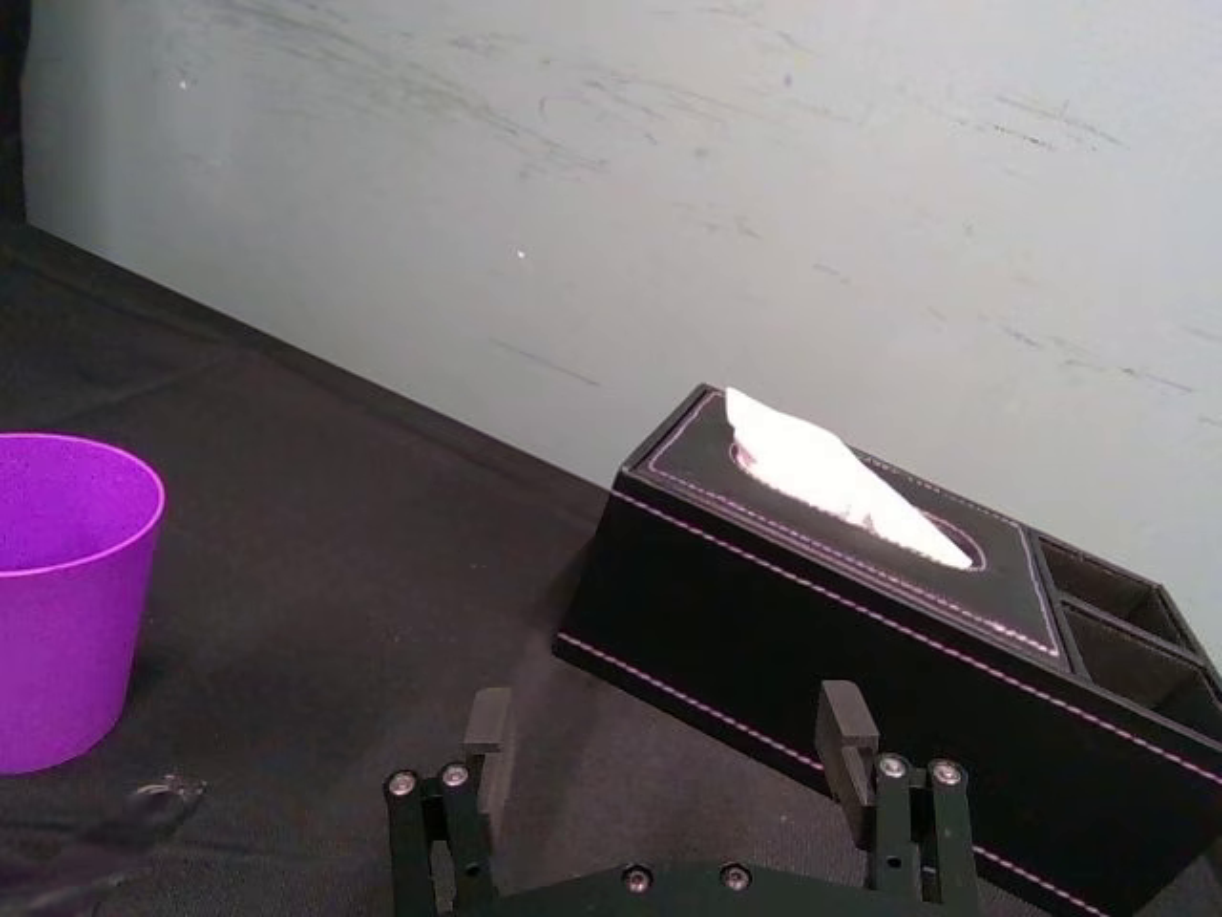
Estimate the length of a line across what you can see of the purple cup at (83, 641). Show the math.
Real span ≈ 9.2 cm
Edge pixels: (83, 438), (83, 753)
Apparent span = 753 - 438 = 315 px
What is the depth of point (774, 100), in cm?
57.6
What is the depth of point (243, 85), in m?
0.720
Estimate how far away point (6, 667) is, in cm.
18.4
